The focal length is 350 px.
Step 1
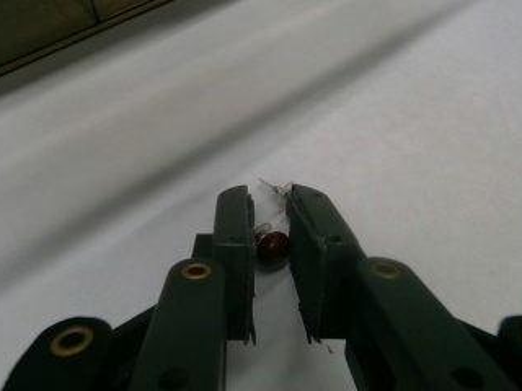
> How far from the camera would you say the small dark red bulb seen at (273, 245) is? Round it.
The small dark red bulb seen at (273, 245) sits about 4 in away.
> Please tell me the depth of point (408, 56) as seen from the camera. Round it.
6 in, roughly.
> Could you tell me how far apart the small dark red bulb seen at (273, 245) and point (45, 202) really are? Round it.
Close to 3 in.
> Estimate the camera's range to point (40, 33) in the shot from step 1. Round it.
The depth is 5 in.
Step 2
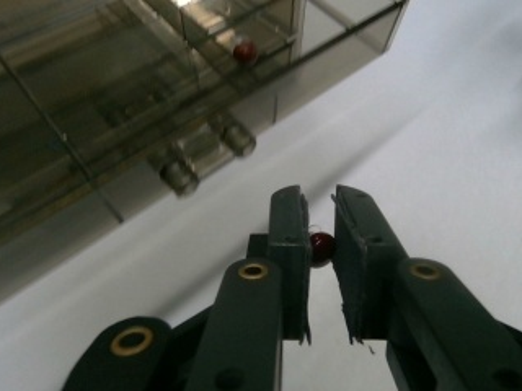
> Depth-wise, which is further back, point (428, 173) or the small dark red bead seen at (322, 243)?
Point (428, 173) lies farther out.
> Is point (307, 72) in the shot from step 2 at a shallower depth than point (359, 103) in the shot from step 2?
Yes.
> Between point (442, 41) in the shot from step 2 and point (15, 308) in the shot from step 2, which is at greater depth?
Point (442, 41) in the shot from step 2 lies farther out.
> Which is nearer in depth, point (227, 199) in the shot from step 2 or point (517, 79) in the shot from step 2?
Closer: point (227, 199) in the shot from step 2
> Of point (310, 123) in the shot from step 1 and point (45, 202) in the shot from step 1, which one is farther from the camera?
Point (310, 123) in the shot from step 1 is farther.
